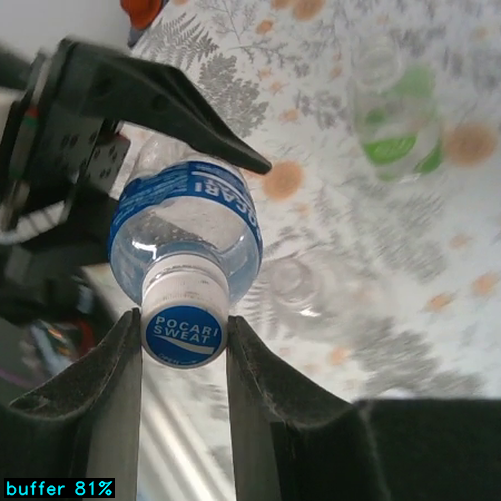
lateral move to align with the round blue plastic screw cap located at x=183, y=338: left: 0.001 meters
